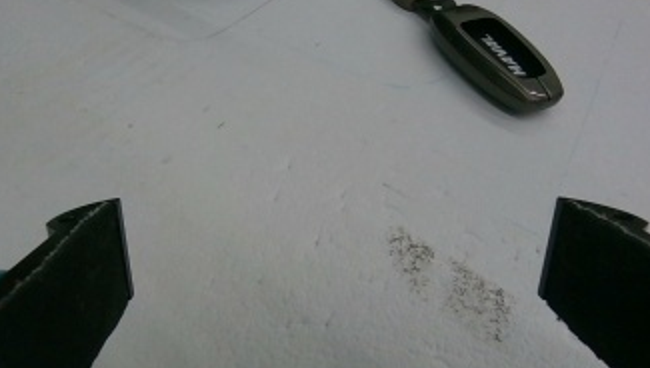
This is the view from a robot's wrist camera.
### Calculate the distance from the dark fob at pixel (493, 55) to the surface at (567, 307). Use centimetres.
17.5

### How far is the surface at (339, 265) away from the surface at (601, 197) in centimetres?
12.2

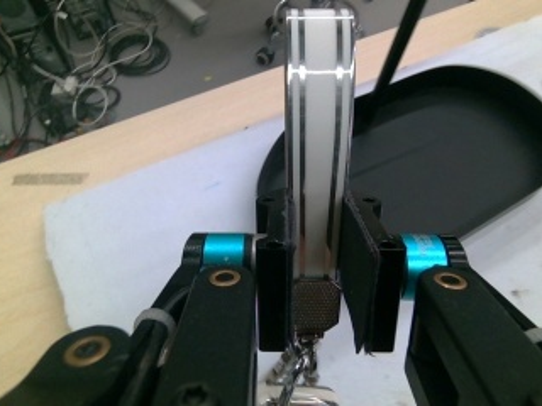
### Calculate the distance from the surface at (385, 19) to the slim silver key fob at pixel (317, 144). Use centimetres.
166.2

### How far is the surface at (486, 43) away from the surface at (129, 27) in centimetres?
136.2

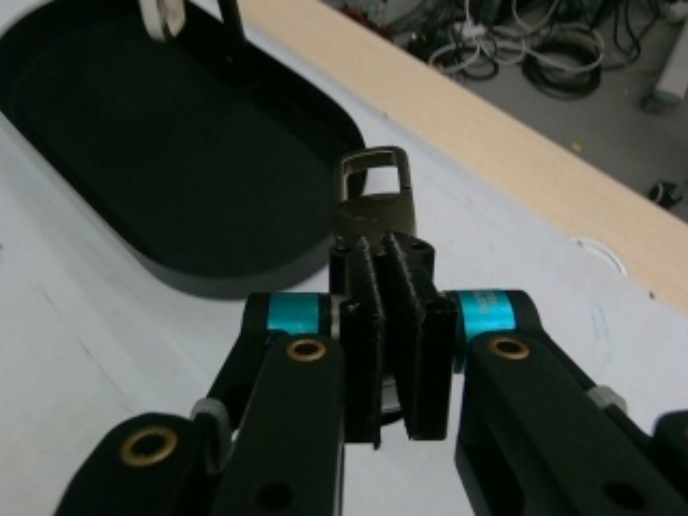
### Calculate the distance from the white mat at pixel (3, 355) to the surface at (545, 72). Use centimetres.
141.2

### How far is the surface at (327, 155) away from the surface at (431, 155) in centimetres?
6.9

